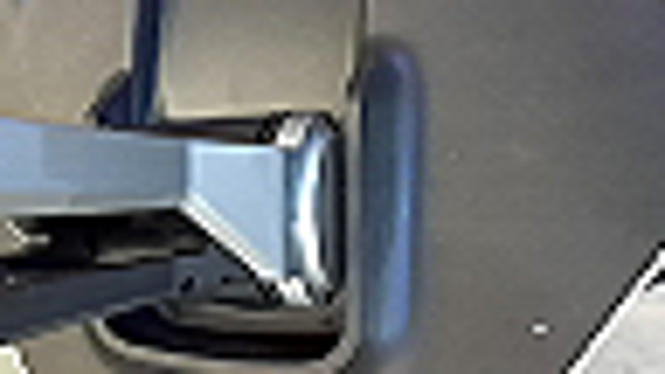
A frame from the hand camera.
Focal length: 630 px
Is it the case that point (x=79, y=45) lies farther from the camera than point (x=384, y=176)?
yes
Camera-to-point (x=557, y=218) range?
Seen from the camera, point (x=557, y=218) lies at a depth of 0.385 m.
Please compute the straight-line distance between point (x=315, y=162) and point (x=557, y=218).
distance from point (x=315, y=162) to point (x=557, y=218) is roughly 0.146 m
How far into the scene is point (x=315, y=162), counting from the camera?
In this image, the depth of point (x=315, y=162) is roughly 0.363 m.
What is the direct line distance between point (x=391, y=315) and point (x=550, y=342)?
Going straight from point (x=391, y=315) to point (x=550, y=342) covers 0.091 m.
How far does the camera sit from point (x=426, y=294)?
Point (x=426, y=294) appears at a camera distance of 0.395 m.
